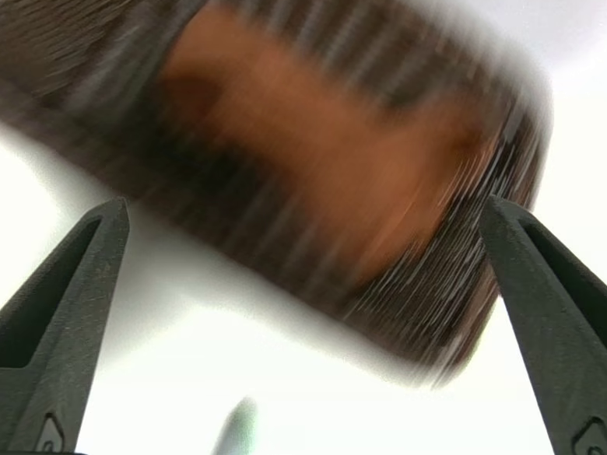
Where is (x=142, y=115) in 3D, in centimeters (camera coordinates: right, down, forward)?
(-10.6, -7.3, 32.5)

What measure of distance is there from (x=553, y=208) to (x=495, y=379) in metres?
0.15

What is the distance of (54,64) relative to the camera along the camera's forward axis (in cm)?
30.8

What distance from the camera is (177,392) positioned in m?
0.31

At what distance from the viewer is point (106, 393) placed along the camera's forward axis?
0.29 meters

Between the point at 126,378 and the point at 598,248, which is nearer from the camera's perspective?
the point at 126,378

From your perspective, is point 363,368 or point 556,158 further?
point 556,158

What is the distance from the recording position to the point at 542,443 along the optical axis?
39.2 centimetres

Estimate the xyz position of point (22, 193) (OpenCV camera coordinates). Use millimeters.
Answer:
(-176, -22, 303)

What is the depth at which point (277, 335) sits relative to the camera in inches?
13.36

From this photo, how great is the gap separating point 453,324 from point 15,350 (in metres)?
0.23

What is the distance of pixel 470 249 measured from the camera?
0.31 meters

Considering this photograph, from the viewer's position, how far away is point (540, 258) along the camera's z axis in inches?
4.32

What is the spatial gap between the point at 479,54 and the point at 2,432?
34.7 centimetres

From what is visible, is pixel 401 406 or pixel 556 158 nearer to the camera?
pixel 401 406

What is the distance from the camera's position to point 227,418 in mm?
315

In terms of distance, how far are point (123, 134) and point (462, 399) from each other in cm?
30.2

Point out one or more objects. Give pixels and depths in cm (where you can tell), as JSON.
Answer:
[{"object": "brown basket", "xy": [68, 53], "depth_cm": 31.3}, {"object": "brown towel", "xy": [318, 140]}]
